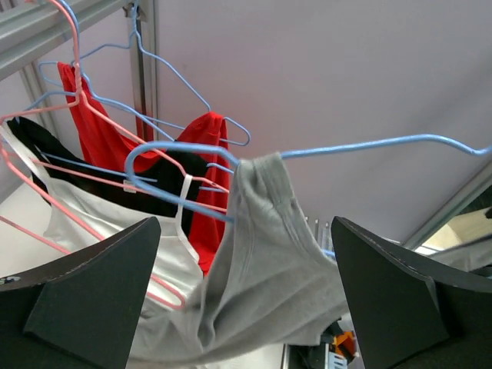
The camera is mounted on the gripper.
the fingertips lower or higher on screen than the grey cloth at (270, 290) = higher
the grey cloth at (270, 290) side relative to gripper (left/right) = right
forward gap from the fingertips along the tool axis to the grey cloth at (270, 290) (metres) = 0.012
